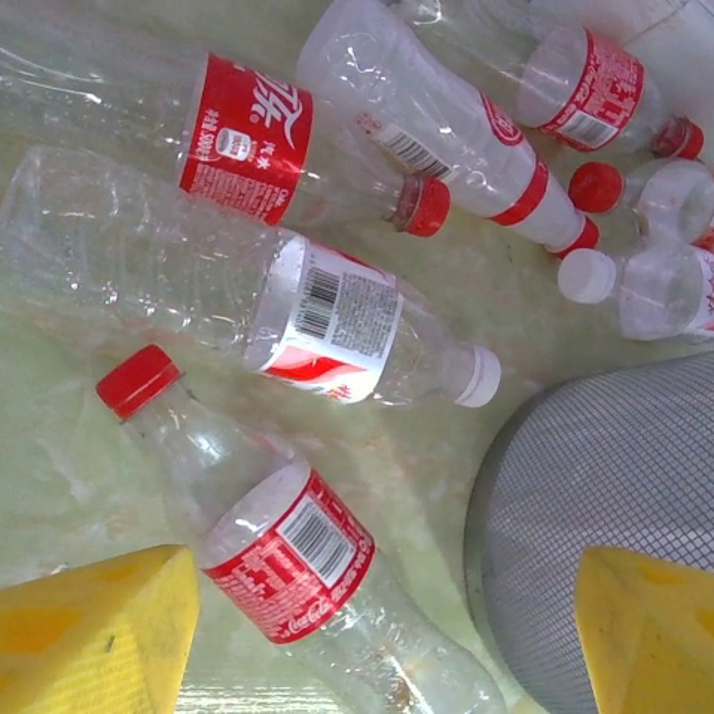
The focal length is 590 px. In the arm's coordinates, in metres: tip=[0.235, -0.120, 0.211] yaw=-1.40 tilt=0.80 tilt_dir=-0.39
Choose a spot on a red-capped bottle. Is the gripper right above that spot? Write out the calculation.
Red-capped bottle: at (283, 552)
Where the gripper would land: (192, 475)
Gap right in the image ≈ 0.031 m
Gap up in the image ≈ -0.029 m
Image right, in the arm's axes = (cos(yaw), sin(yaw)) = (cos(-1.40), sin(-1.40)) = (0.170, -0.985)
Image up, in the arm's axes = (-sin(yaw), cos(yaw)) = (0.985, 0.170)
Move = gap right × image right + gap up × image up = 0.031 × (0.170, -0.985) + (-0.029) × (0.985, 0.170) = (-0.023, -0.035) m
New position = tip + move = (0.235, -0.120) + (-0.023, -0.035) = (0.212, -0.155) m
Distance to move = √((-0.023)² + (-0.035)²) = 0.042 m
Lined up (within 0.02 m)? 0.042 ≥ 0.02, so no
